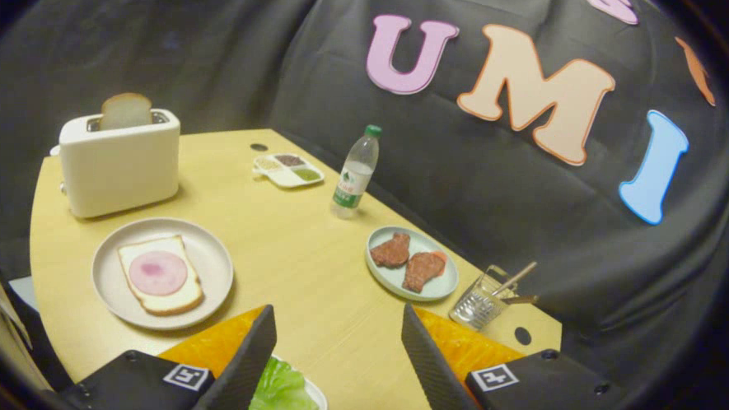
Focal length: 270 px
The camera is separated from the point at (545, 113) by 503 mm.
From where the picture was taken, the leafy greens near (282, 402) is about 203 mm away.
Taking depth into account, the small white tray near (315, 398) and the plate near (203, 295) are 204 mm apart.
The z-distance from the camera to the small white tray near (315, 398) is 220 mm.
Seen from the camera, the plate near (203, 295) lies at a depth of 291 mm.
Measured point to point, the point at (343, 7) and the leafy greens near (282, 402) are 1158 mm apart.
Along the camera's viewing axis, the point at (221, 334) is 96 mm out.
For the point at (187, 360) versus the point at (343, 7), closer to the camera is the point at (187, 360).
